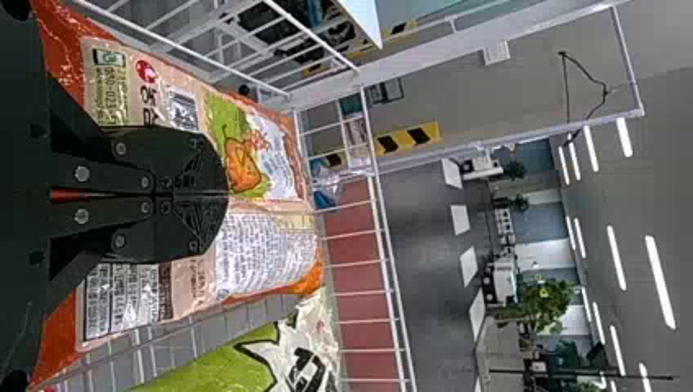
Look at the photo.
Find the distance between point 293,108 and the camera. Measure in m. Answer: 0.36 m from the camera.
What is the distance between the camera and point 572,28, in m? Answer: Estimated at 1.66 m.
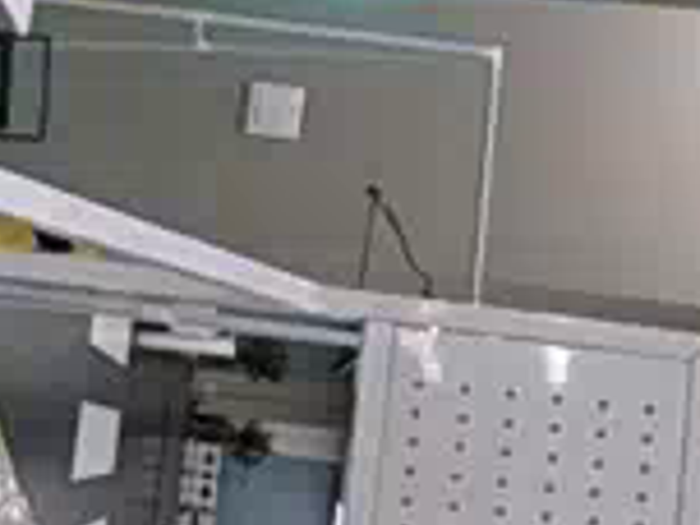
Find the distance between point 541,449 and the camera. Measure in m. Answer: 0.57 m from the camera.
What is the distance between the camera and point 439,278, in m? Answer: Estimated at 2.28 m.
